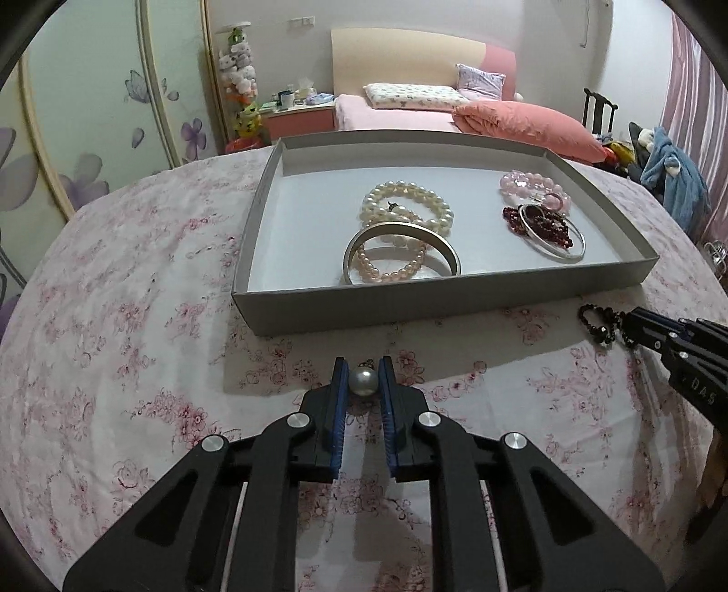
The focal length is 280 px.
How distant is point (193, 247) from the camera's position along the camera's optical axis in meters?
0.190

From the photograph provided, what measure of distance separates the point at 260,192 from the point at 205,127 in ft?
6.298

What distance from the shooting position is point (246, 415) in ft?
0.374

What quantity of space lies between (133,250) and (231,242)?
0.372ft

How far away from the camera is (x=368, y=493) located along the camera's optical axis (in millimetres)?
94

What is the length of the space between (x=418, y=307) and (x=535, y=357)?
7.4 centimetres

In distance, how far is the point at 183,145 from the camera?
117.3 centimetres

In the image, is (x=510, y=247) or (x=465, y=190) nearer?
(x=510, y=247)

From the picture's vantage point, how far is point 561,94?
1.631 metres

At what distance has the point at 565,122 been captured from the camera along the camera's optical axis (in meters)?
0.885

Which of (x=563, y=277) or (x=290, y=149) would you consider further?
(x=290, y=149)

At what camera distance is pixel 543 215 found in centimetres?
20.0

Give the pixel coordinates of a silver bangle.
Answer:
(403, 255)

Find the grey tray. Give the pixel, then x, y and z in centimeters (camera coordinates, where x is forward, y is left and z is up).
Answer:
(410, 303), at (13.1, -2.2, -0.3)

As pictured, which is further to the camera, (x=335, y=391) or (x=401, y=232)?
(x=401, y=232)

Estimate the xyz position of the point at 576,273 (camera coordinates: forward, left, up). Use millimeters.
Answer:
(131, -126, 14)

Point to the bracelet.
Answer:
[599, 321]

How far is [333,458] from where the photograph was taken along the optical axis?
2.54 inches

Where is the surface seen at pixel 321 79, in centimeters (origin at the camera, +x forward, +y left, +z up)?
(158.6, 30.9, 158.8)

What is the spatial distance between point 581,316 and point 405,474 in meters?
0.162
